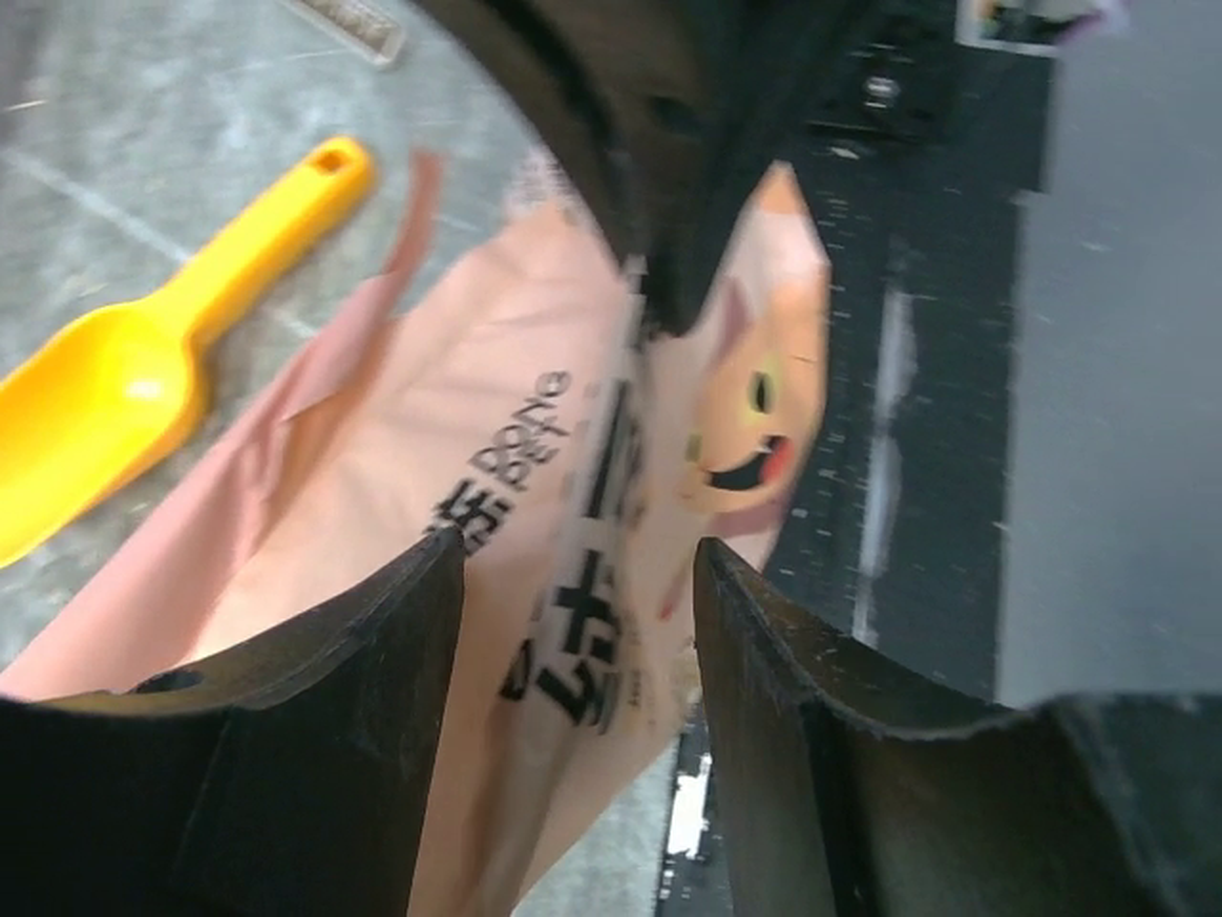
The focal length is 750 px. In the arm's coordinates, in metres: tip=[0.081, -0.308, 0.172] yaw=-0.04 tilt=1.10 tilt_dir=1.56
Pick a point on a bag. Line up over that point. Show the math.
Bag: pixel (554, 478)
Spot straight below the gripper: (578, 552)
Offset right in the picture ≈ -0.007 m
Offset up in the picture ≈ 0.017 m
Picture right, in the arm's axes = (cos(yaw), sin(yaw)) = (cos(-0.04), sin(-0.04)) = (0.999, -0.040)
Picture up, in the arm's axes = (-sin(yaw), cos(yaw)) = (0.040, 0.999)
Move = offset right × picture right + offset up × picture up = -0.007 × (0.999, -0.040) + 0.017 × (0.040, 0.999) = (-0.006, 0.017) m
Goal = tip + move = (0.081, -0.308) + (-0.006, 0.017) = (0.075, -0.291) m
Length of the move = √((-0.006)² + 0.017²) = 0.018 m
Lined up to begin with (within 0.02 m)? 0.018 < 0.02, so yes
